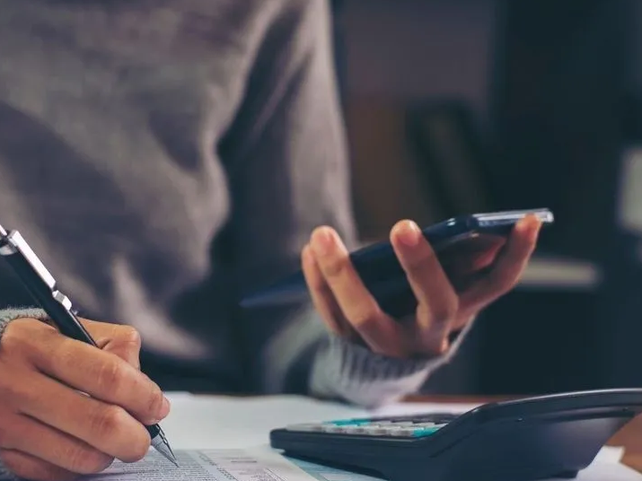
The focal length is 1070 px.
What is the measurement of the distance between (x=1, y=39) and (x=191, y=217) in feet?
0.74

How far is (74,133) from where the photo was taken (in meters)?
0.91

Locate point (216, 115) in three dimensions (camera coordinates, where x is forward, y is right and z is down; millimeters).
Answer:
(980, -96, -115)

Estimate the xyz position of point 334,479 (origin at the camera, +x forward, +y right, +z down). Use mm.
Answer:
(528, 7, 118)

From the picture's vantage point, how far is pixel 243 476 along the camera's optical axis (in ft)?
1.70

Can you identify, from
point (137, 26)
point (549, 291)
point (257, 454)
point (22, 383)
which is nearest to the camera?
point (22, 383)

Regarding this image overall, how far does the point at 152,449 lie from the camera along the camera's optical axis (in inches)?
21.7

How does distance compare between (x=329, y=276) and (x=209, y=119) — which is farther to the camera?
(x=209, y=119)

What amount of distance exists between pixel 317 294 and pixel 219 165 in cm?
34

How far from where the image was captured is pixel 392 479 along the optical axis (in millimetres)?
529

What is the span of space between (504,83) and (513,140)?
105 mm

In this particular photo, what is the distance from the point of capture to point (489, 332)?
5.46 ft

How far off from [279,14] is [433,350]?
45cm

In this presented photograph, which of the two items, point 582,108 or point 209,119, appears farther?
point 582,108

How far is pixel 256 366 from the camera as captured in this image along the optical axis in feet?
3.29

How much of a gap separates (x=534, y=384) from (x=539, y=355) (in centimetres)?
5

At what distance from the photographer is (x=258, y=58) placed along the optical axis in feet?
3.37

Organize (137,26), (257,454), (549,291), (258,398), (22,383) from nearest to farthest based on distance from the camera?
(22,383), (257,454), (258,398), (137,26), (549,291)

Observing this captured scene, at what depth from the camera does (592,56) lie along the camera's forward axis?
1659 millimetres

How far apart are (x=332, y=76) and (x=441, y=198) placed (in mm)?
548

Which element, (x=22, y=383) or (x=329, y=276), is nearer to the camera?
(x=22, y=383)

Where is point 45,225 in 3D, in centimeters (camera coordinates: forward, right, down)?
(90, -23, -1)

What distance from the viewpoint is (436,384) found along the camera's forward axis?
1682 millimetres
